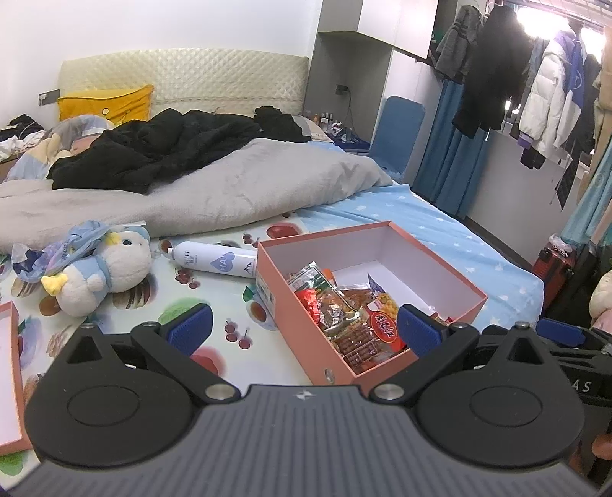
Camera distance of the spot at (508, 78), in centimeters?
109.2cm.

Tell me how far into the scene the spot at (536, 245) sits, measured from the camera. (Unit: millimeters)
1773mm.

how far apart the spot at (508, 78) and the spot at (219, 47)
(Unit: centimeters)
182.3cm.

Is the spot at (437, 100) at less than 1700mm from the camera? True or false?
False.

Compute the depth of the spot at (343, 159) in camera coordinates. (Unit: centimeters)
97.2cm.

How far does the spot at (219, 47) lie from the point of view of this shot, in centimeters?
157.9cm.

